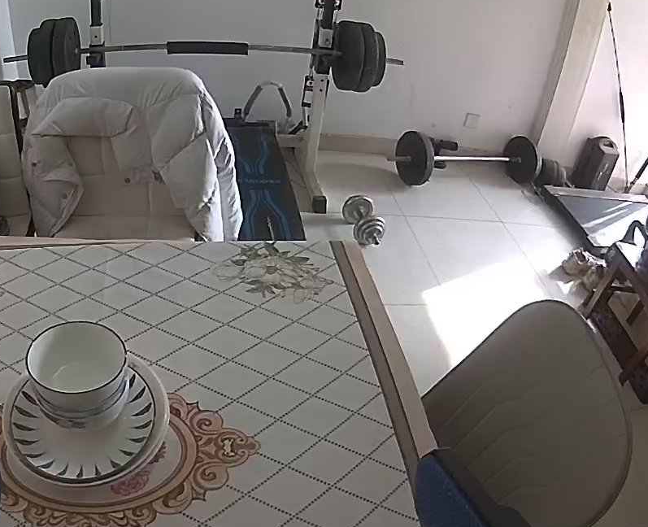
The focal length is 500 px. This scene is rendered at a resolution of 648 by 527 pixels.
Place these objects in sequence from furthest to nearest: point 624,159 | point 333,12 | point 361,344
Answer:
point 624,159
point 333,12
point 361,344

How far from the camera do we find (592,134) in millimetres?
2936

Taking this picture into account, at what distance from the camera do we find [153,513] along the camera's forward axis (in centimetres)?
49.1

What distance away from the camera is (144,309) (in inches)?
28.46

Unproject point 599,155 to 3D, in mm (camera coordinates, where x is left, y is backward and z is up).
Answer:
(-1856, -2914, 723)

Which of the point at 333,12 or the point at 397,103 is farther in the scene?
the point at 397,103

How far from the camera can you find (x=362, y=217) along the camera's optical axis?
220.5 centimetres

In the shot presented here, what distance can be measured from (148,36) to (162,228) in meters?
1.29

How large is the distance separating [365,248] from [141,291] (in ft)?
4.83

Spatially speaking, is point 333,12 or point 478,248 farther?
point 478,248

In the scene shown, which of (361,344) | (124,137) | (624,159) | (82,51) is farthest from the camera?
(624,159)

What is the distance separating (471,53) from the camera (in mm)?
2558

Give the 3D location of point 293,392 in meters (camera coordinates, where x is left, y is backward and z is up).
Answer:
(0.039, -0.662, -0.173)

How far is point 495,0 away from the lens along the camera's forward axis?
92.85 inches

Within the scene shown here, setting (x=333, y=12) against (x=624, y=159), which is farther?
(x=624, y=159)

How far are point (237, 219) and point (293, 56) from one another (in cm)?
113.9

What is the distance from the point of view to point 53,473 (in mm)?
453

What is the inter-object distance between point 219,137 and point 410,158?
4.893 feet

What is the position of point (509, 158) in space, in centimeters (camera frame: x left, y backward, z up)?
(-117.8, -295.2, 65.2)

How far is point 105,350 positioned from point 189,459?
0.17 meters

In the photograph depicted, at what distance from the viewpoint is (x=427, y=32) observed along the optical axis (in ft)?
7.98

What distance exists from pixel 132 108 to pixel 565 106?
2.63m

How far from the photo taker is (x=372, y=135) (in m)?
2.78
